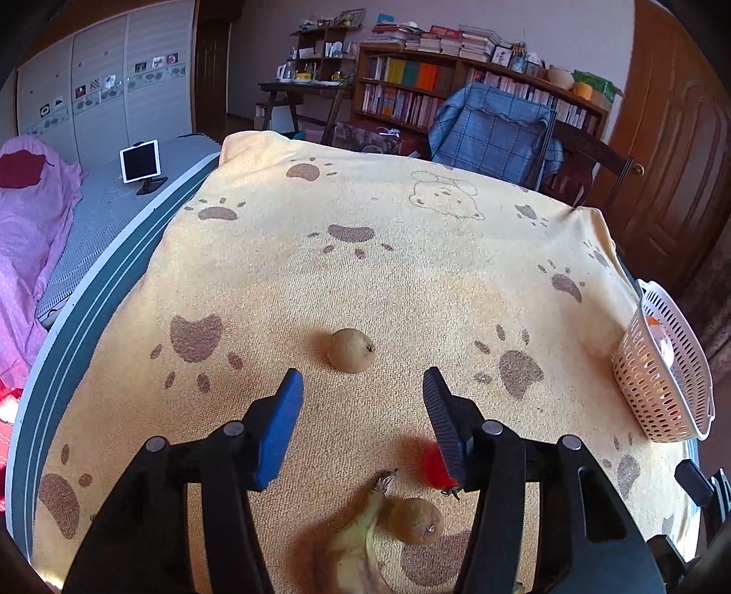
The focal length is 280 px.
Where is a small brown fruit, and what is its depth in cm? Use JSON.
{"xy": [351, 351], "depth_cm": 15.5}
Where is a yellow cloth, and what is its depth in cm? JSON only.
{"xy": [478, 277], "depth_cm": 23.4}
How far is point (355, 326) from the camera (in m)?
0.186
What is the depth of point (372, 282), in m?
0.209
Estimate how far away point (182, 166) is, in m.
1.142
